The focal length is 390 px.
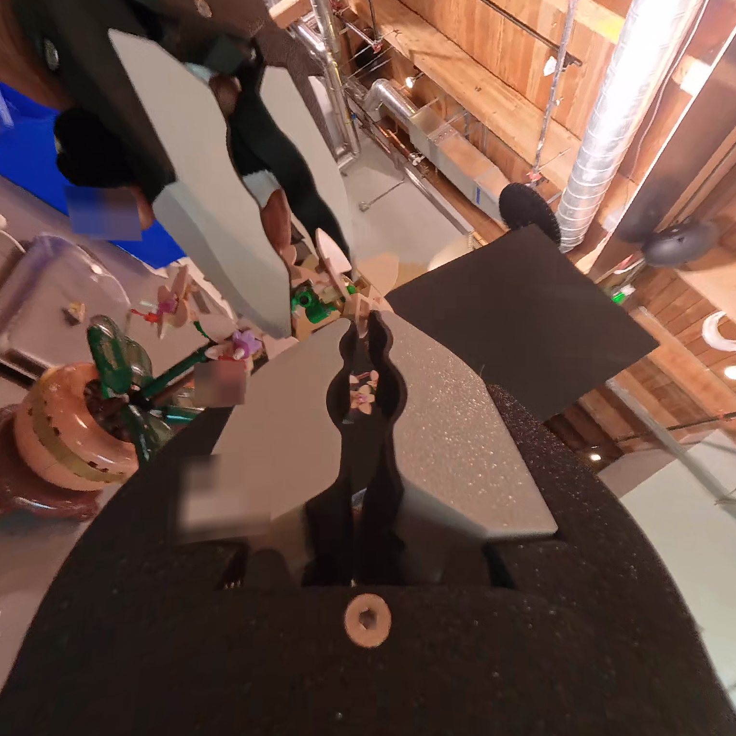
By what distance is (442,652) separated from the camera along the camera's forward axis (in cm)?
4.8

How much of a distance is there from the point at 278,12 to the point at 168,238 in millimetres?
5638

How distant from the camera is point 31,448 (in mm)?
213

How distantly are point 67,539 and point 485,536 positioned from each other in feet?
0.962

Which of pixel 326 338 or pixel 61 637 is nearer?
pixel 61 637

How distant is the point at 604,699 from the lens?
0.146ft

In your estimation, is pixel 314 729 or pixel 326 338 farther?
pixel 326 338

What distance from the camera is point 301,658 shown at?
48 mm

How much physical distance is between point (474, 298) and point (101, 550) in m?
0.598

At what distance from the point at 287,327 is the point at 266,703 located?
10.3 centimetres

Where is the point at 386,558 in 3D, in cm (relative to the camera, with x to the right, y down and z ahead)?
(1.6, 16.1, 34.2)

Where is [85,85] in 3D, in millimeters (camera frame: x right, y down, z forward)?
(-70, -71, 94)

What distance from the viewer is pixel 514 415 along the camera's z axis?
0.086 m

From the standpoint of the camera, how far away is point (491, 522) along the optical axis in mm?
66

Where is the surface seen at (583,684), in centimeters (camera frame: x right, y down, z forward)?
(2.4, 3.5, 4.6)

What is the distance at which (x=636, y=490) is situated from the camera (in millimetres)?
4173

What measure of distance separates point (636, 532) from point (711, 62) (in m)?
2.847

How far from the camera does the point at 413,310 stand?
1.948ft

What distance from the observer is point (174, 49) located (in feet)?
0.382

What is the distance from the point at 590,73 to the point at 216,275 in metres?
3.871
